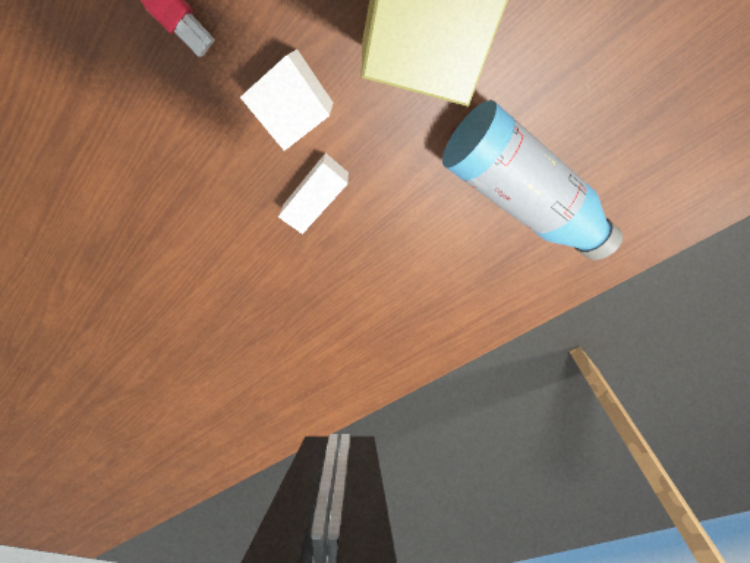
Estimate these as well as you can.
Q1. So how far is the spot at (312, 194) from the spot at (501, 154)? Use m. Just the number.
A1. 0.121

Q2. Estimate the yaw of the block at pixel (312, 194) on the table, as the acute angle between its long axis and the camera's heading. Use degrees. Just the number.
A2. 45

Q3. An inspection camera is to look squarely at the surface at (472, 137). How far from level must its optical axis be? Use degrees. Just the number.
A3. 0

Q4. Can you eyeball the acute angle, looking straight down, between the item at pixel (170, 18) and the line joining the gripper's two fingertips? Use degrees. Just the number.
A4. 51

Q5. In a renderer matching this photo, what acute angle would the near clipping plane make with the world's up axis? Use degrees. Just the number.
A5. 51

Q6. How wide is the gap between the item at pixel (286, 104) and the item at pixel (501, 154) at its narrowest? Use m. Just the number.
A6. 0.077

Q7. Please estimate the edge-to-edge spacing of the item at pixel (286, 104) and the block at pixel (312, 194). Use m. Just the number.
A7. 0.021

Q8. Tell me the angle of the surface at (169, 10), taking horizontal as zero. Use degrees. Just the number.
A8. 1

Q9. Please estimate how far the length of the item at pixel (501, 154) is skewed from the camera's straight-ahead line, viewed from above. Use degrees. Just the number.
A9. 54

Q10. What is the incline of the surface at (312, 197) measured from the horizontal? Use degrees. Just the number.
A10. 0

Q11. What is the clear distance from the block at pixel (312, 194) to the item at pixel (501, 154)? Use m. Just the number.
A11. 0.064

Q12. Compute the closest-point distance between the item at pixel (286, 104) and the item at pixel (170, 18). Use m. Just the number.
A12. 0.028

